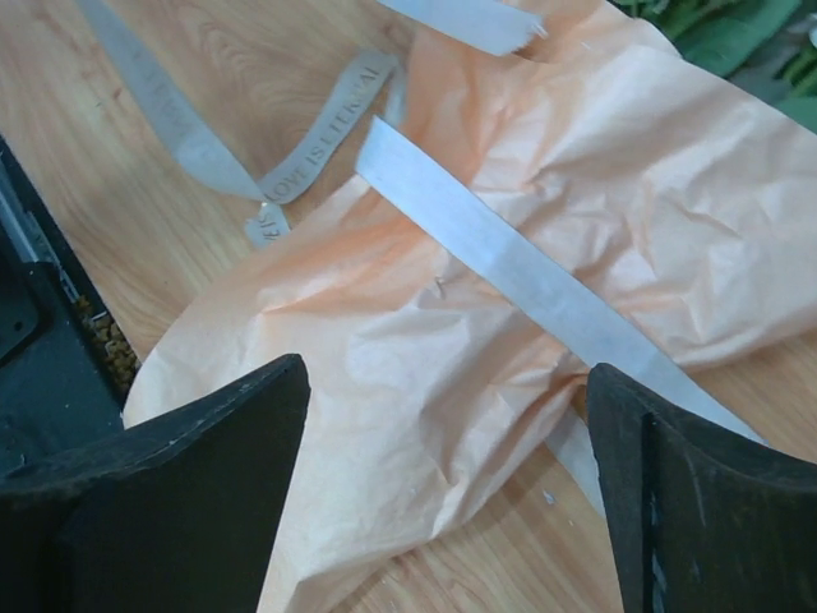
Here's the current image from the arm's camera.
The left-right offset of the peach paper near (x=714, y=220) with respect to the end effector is 10.7 centimeters right.
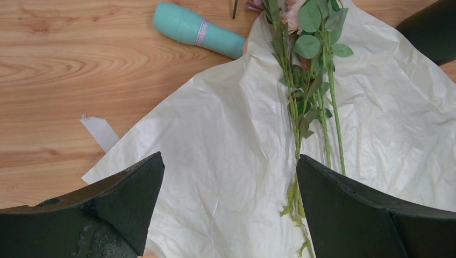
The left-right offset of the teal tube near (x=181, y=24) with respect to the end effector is 6.6 centimeters left.
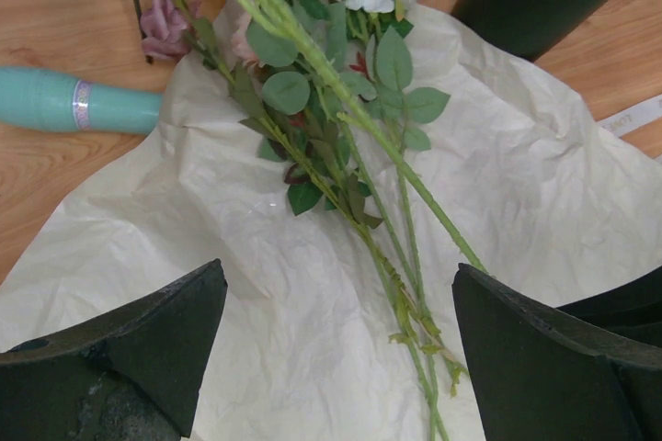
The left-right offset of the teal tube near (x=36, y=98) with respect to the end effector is 21.2 centimeters left.
